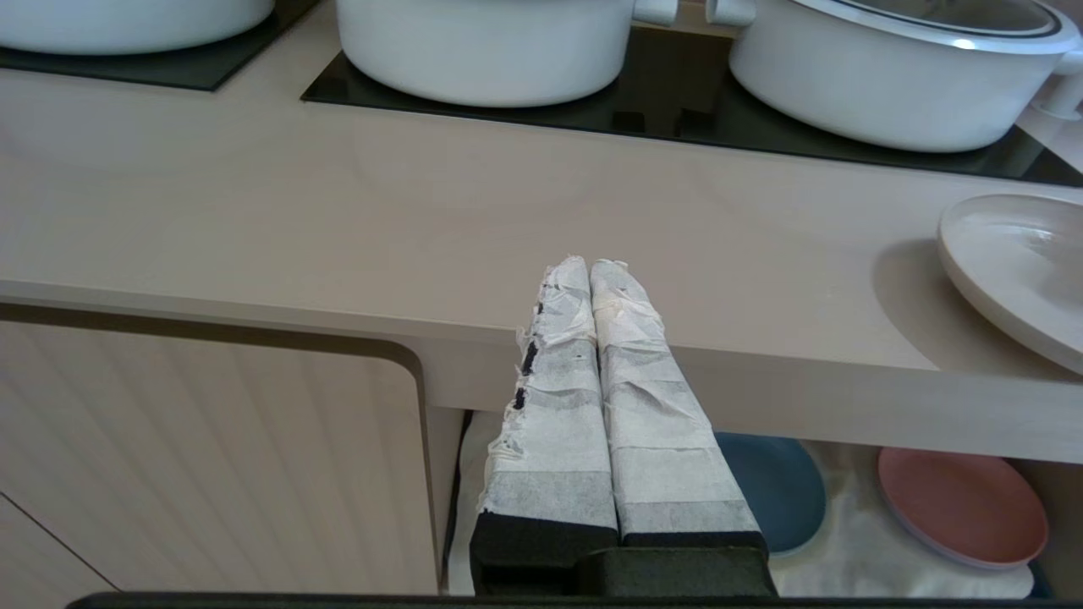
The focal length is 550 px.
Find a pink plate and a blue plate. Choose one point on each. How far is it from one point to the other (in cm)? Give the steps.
Pink plate: at (960, 504), depth: about 74.3 cm
Blue plate: at (783, 491), depth: about 74.3 cm
Gap across the image: about 24.4 cm
Depth gap = 74.3 - 74.3 = 0.0 cm
Total distance = sqrt(gap across the image^2 + depth gap^2) = sqrt(24.4^2 + 0.0^2) = 24.4 cm
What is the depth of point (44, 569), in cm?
64.7
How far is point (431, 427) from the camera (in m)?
0.434
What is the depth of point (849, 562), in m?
0.691
